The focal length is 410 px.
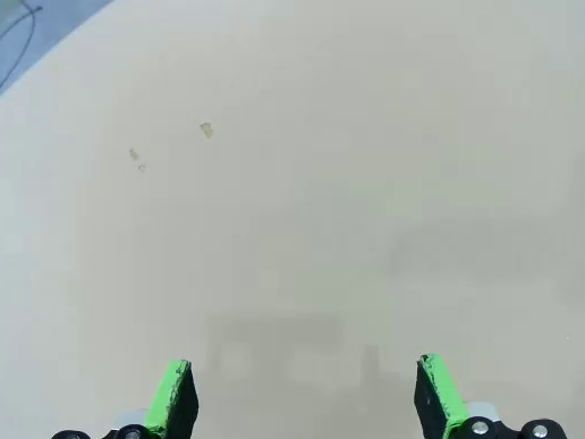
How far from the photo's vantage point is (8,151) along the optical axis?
0.309 metres

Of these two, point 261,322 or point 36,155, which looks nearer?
point 261,322

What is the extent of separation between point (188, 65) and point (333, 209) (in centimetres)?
15.8

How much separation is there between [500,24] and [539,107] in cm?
7.5

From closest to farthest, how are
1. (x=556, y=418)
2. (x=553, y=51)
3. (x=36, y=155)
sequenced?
(x=556, y=418), (x=553, y=51), (x=36, y=155)

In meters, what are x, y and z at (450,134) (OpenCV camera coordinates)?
(0.103, -0.057, 0.253)

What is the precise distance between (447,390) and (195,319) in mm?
184

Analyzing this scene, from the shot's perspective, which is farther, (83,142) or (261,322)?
(83,142)

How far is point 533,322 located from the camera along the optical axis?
222 mm

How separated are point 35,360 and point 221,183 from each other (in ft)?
0.673

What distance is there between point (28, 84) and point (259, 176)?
259 millimetres

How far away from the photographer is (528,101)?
24.9 centimetres

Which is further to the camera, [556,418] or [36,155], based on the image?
[36,155]

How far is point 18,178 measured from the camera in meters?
0.300

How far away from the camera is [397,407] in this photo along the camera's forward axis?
0.738ft

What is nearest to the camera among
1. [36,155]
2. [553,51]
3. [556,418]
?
[556,418]

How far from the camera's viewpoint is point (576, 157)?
0.776 feet

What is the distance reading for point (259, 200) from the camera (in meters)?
0.263

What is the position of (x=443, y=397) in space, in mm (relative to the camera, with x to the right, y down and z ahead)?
(42, 50, 102)

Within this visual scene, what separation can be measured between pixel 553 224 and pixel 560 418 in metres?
0.130

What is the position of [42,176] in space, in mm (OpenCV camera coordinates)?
(-207, -38, 296)

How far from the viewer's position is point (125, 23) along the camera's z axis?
12.39 inches

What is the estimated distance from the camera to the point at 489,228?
238 millimetres
